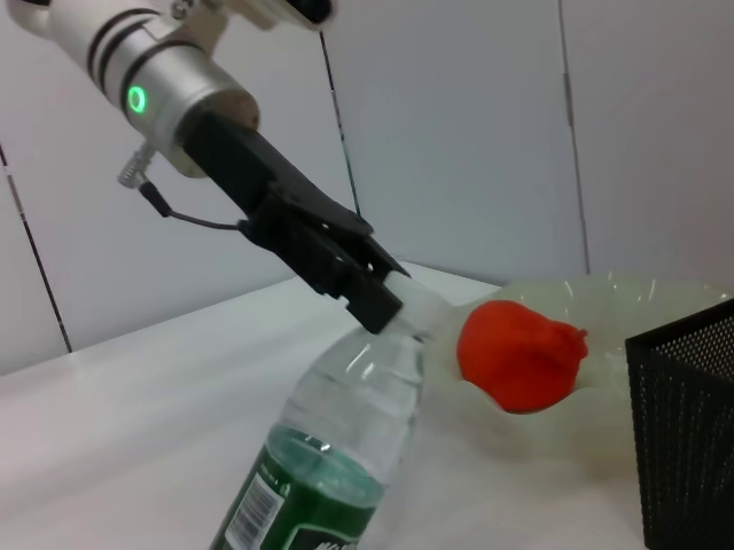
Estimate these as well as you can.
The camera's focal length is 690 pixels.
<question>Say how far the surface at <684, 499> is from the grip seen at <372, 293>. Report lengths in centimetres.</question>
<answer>16</answer>
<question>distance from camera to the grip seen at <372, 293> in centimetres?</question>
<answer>33</answer>
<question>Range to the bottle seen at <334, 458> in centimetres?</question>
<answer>29</answer>
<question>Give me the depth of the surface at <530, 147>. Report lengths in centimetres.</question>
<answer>65</answer>
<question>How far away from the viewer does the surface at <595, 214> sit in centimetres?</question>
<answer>61</answer>
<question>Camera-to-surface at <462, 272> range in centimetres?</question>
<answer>81</answer>
